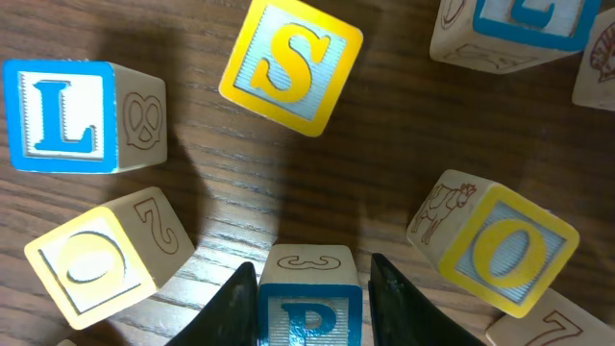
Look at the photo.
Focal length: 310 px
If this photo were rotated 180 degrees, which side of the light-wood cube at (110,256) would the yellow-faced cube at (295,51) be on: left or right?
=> left
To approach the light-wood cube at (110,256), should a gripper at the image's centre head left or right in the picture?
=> left
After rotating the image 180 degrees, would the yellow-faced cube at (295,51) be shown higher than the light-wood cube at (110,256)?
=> no
